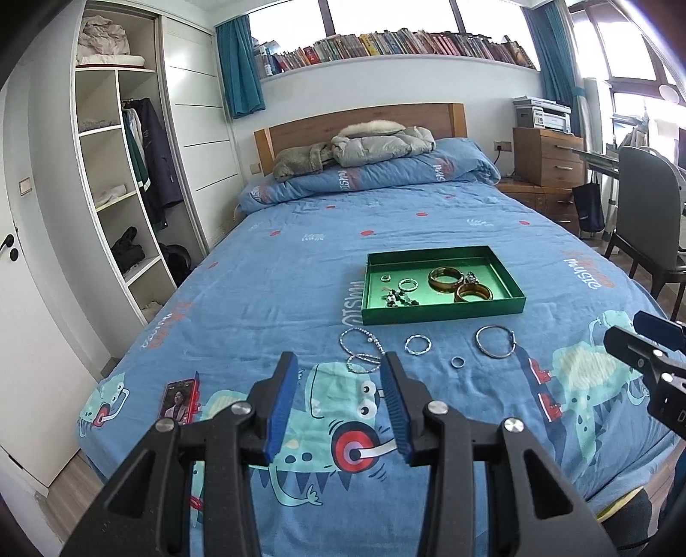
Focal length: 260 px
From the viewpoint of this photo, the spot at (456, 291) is 46.0 centimetres away.
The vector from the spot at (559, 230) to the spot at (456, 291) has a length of 61.6 centimetres.
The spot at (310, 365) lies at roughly 40.1 centimetres from the camera.
